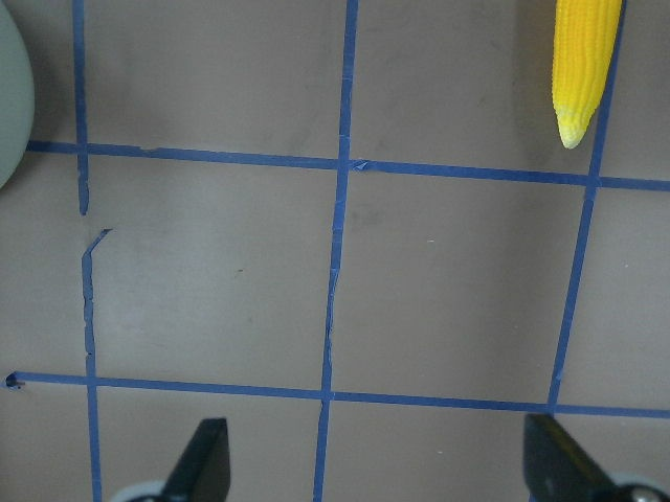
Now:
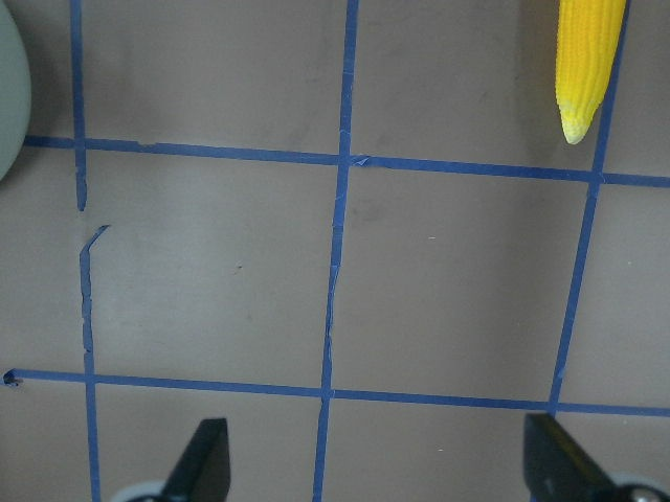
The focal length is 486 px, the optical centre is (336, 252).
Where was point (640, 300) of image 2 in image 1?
[637, 303]
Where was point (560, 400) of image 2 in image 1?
[559, 401]
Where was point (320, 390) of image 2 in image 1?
[320, 392]
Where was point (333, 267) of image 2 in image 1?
[333, 270]
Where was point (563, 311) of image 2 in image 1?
[561, 313]
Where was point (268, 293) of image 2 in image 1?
[268, 296]
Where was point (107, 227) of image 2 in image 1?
[109, 231]
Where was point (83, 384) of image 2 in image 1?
[84, 387]
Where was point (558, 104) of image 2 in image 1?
[555, 109]
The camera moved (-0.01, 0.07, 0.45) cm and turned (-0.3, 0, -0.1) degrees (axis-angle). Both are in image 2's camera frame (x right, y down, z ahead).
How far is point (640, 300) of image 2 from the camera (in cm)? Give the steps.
Match in image 1: (637, 303)
Lens distortion: small
Corrected for the turn = (637, 303) rotated by (0.3, 0, 0.1) degrees = (637, 301)
Shift in x = 637 - 640 = -3 px, too small to triangulate
Depth ≈ 47.5 cm
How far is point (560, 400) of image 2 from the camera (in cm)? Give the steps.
Match in image 1: (559, 401)
Lens distortion: small
Corrected for the turn = (559, 401) rotated by (0.3, 0, 0.1) degrees = (558, 399)
Shift in x = 558 - 560 = -2 px, too small to triangulate
Depth ≈ 50.0 cm
